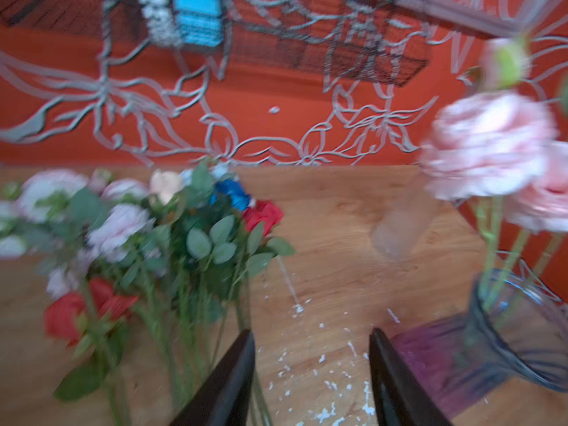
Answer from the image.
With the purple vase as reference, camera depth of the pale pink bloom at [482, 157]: closer.
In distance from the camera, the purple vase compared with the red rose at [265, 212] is closer.
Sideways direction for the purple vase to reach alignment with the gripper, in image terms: left.
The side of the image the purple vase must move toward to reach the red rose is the left.
